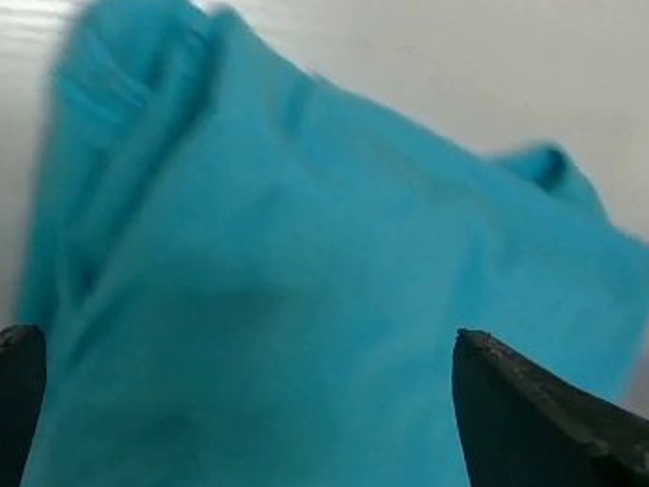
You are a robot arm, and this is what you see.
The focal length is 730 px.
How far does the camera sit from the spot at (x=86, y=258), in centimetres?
21.7
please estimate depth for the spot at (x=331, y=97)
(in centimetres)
23.8
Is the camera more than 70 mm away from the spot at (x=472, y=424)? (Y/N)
Y
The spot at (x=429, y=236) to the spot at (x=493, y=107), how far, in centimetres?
5.6
